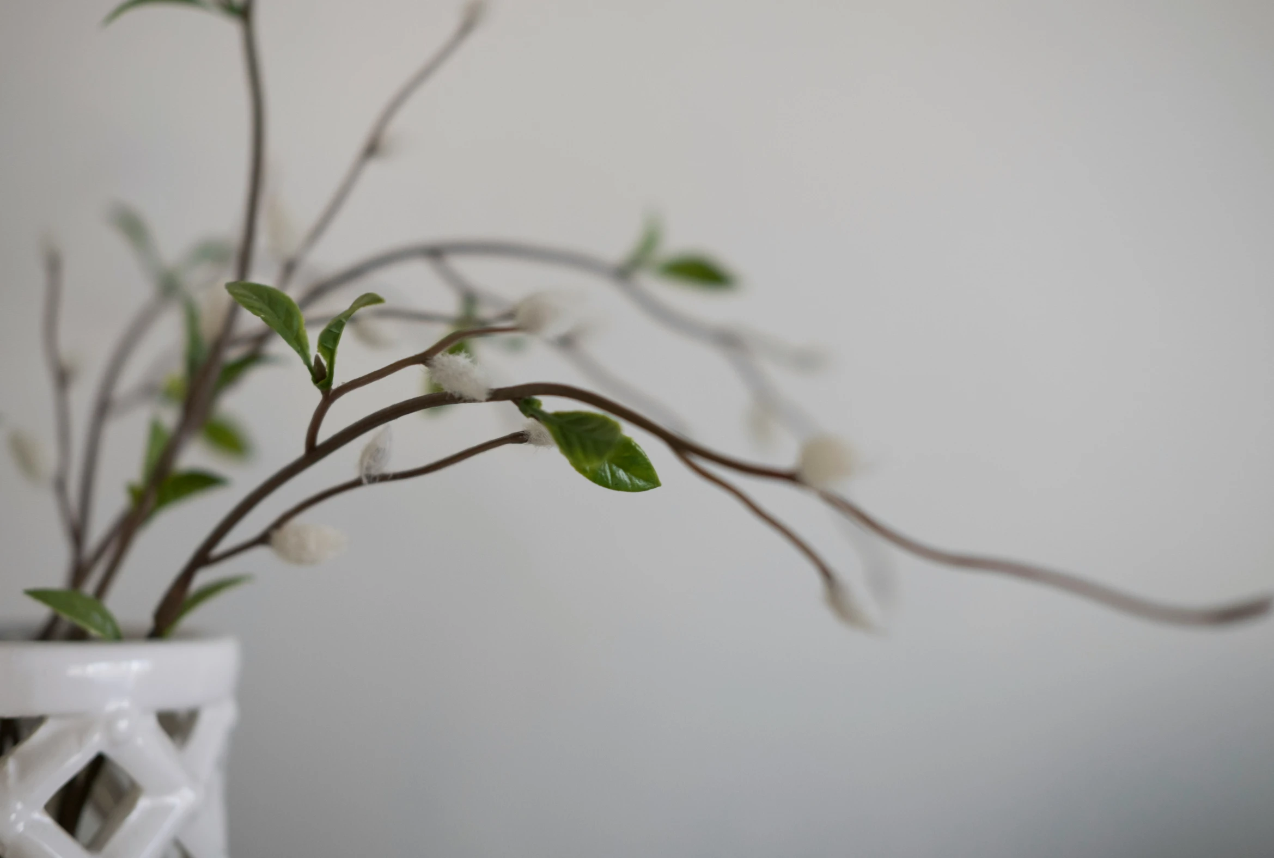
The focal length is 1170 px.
(1) Nearer to camera: the green leaf at [596, 448], or the thin twig at [357, 485]?
Solution: green leaf
(2) how far away is the fuzzy white flower bud at [307, 543] from the camera in this shot
(in mm) Number only.
Solution: 341
(3) Please tell me whether the spot at [161, 678] or the spot at [211, 339] is farther from the camera.
Solution: spot at [211, 339]
(4) what depth is the spot at [1228, 707] at
(in mm) Number only.
Solution: 504
(5) Depth reading at the spot at [70, 725] in mm? Number only.
Solution: 339
